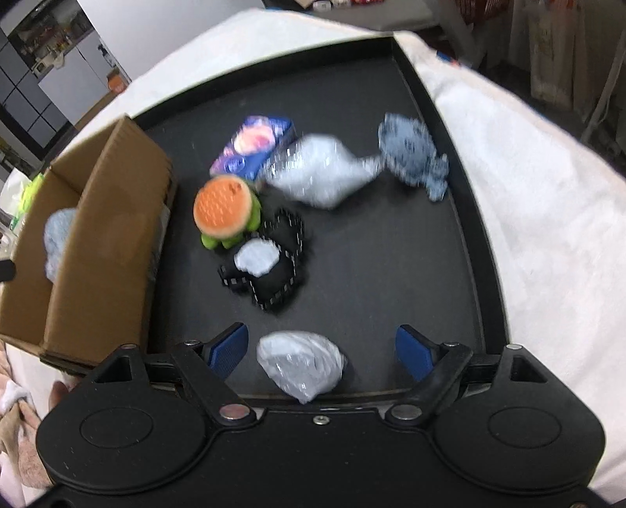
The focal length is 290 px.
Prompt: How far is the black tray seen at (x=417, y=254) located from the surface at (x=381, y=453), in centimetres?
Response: 15.4 centimetres

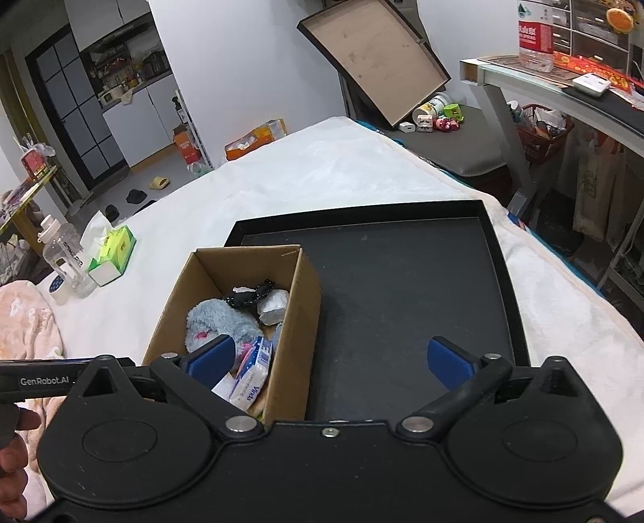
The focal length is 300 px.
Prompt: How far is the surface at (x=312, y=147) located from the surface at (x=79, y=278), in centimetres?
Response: 68.8 centimetres

